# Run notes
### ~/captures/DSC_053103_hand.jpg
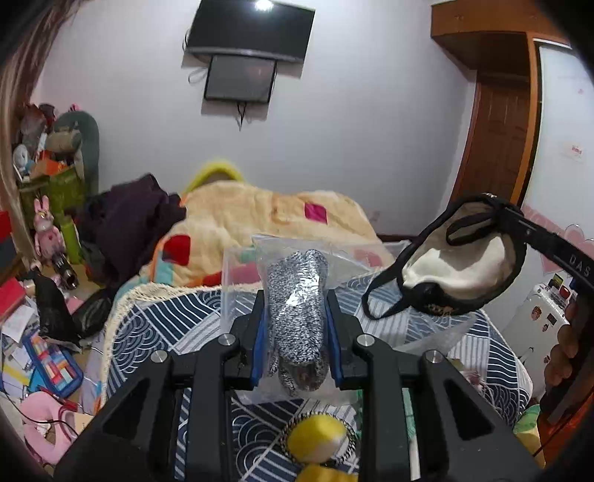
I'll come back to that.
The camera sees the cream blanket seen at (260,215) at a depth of 695 mm.
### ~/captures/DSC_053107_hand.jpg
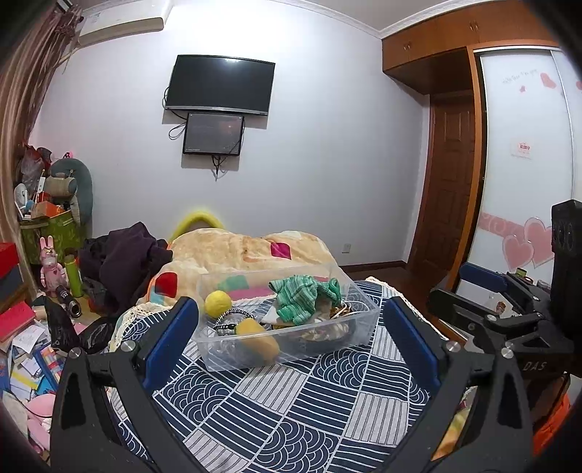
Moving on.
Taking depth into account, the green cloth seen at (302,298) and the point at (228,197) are 1403 mm apart.
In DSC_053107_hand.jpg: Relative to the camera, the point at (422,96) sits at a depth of 1872 mm.
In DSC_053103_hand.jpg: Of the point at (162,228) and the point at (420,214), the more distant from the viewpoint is the point at (420,214).
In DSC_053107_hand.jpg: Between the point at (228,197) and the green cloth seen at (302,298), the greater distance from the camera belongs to the point at (228,197).
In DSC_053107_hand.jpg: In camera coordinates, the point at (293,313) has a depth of 299 mm.
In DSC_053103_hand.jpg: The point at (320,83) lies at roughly 1243 mm from the camera.
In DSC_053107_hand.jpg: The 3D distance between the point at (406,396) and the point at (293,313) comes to 204 mm.
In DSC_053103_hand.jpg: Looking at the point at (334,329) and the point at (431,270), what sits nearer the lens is the point at (334,329).
